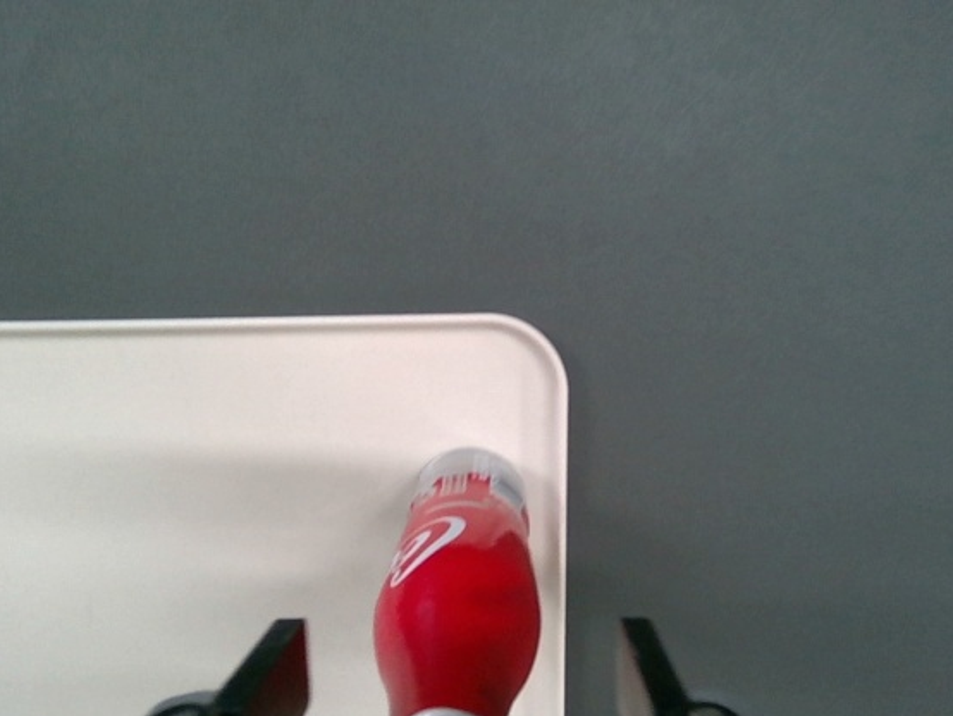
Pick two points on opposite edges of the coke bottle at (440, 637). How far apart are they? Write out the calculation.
Physical size ≈ 4.5 cm
Opposite edges: (375, 637), (537, 638)
Size in the image = √((537 − 375)² + (638 − 637)²) = 162 px
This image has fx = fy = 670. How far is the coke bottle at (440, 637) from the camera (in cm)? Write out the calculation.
Distance from the camera = focal length × physical size ÷ size in the image = 670 × 4.5 ÷ 162 = 18.6 cm
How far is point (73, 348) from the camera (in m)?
0.29
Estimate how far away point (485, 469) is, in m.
0.28
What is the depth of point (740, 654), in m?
0.33
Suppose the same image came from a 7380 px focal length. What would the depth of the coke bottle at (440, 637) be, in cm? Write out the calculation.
Distance from the camera = focal length × physical size ÷ size in the image = 7380 × 4.5 ÷ 162 = 205.0 cm
